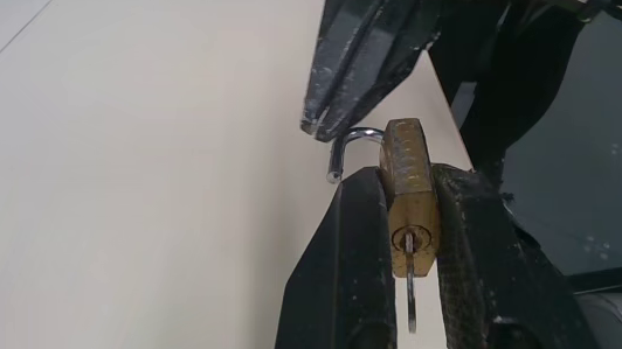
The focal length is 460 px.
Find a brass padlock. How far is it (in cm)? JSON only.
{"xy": [408, 196], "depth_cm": 8.5}
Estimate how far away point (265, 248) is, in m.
0.256
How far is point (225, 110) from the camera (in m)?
0.353
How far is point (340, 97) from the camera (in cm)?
11.4
